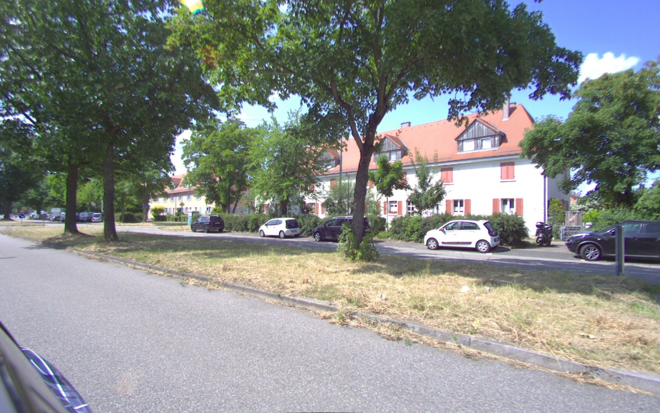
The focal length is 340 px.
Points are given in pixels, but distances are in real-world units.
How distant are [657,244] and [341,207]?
18.1 metres

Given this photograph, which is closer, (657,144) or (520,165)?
(657,144)

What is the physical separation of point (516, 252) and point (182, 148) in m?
39.9

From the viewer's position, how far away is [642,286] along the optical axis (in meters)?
5.80

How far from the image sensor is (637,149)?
1491 centimetres

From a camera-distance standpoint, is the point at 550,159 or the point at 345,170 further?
the point at 345,170

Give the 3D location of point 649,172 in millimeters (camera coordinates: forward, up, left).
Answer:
(14532, 1328, -13761)

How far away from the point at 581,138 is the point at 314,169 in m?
19.0

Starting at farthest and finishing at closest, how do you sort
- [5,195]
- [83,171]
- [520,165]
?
[5,195] > [520,165] > [83,171]

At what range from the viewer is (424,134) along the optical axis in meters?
36.3

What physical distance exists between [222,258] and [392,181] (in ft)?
47.9

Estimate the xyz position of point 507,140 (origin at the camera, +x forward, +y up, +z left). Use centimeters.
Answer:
(2856, 523, -1518)

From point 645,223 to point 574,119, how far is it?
547 centimetres

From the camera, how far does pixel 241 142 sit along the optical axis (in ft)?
125

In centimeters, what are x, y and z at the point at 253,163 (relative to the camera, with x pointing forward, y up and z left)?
(3656, 436, 763)

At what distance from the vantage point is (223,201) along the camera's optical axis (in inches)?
1456

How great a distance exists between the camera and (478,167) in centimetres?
2895

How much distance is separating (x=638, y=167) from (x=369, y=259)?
13898 mm

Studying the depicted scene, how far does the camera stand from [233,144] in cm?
3923

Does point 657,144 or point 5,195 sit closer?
point 657,144

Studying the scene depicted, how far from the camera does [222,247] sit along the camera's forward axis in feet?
43.7

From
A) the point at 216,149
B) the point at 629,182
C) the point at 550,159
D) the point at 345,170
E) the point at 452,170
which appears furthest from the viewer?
the point at 345,170

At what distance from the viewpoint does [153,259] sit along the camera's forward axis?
9808 millimetres
